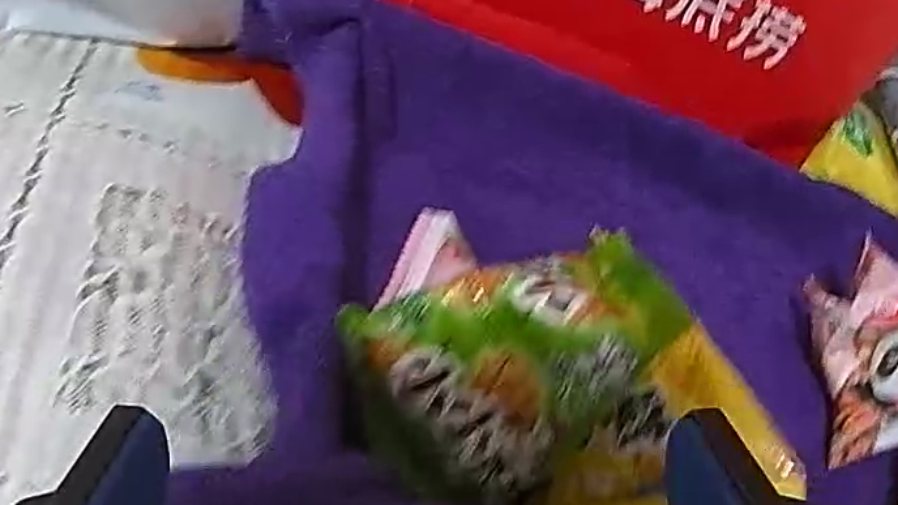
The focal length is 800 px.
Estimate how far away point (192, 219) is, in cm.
23.3
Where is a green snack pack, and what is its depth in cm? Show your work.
Position in the image: (484, 376)
Opposite edges: (365, 429), (678, 337)
Span in pixels = sqrt((678 - 365)**2 + (429 - 337)**2) = 326 px
True span ~ 7.1 cm
Distance from the camera = focal length * true span / span in pixels = 800 * 7.1 / 326 = 17.4 cm
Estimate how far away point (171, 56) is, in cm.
28.5
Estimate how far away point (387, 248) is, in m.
0.258
